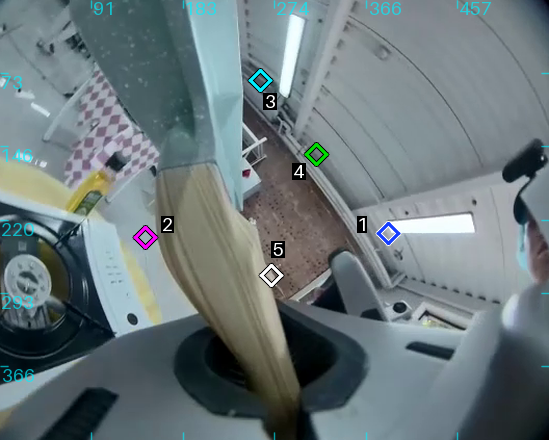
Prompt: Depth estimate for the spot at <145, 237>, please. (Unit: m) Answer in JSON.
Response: {"answer_m": 1.36}

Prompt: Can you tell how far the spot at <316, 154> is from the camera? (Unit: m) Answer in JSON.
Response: {"answer_m": 3.12}

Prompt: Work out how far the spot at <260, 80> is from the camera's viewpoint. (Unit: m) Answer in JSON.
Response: {"answer_m": 2.40}

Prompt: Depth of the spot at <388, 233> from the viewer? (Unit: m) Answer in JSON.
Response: {"answer_m": 2.57}

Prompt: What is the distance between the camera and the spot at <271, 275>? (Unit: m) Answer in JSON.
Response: {"answer_m": 2.74}

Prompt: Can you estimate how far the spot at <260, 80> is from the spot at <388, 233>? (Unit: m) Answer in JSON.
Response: {"answer_m": 3.74}

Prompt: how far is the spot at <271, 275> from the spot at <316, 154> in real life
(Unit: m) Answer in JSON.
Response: {"answer_m": 2.59}

